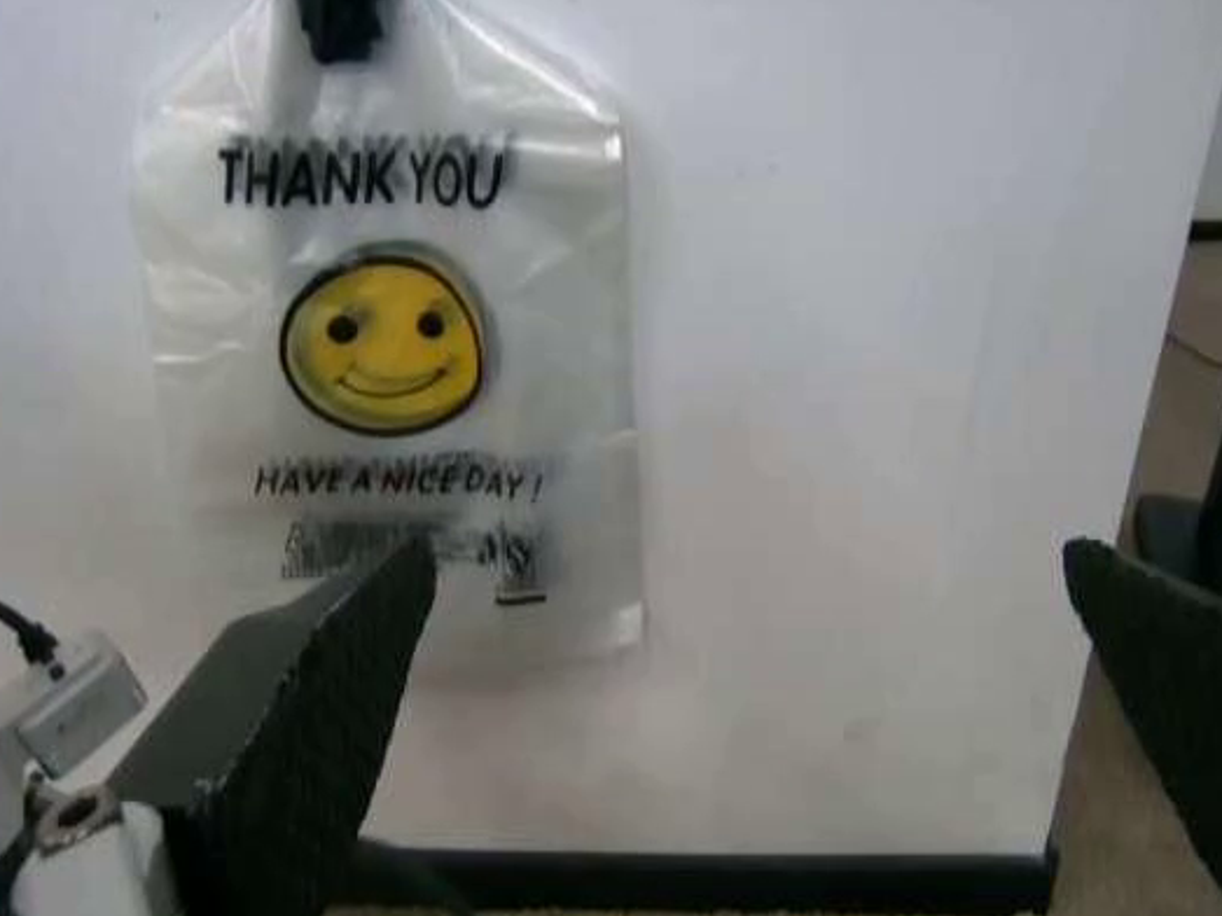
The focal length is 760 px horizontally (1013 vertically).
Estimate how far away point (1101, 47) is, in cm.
42.9
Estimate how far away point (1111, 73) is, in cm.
43.3
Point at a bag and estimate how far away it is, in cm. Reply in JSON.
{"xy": [382, 218], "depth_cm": 45.6}
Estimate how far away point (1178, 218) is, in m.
0.460
